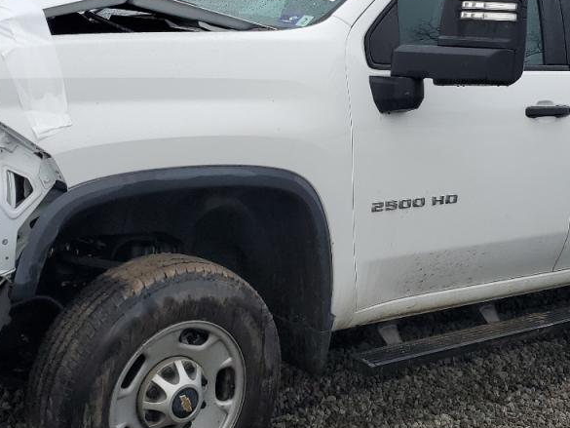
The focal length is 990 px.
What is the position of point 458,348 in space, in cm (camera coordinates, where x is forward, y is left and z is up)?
(393, -69, -53)

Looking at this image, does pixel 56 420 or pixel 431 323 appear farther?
pixel 431 323

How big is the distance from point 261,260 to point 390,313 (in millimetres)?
558

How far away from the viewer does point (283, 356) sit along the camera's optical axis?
12.6 feet

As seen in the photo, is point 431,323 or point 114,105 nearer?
point 114,105

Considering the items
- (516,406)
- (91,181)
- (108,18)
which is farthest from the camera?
(516,406)

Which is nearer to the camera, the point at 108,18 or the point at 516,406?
the point at 108,18

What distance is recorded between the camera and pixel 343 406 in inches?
167

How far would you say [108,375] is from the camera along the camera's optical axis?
297cm

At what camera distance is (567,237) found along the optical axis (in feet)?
13.9

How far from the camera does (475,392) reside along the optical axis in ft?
14.7

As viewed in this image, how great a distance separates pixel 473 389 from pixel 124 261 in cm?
189

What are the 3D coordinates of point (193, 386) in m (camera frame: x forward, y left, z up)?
(3.19, 0.29, -0.55)

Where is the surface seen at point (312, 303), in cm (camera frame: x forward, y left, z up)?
(354, -10, -32)

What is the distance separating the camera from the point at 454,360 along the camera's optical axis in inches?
190

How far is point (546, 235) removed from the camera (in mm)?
4158

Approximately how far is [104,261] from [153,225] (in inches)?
8.3

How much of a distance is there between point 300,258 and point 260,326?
337 mm

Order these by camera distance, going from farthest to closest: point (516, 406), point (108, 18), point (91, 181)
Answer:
point (516, 406), point (108, 18), point (91, 181)

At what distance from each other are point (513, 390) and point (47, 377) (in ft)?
7.66

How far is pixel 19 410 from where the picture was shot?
4.09 meters

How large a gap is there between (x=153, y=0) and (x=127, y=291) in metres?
1.04

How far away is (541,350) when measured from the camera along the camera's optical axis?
5025 mm
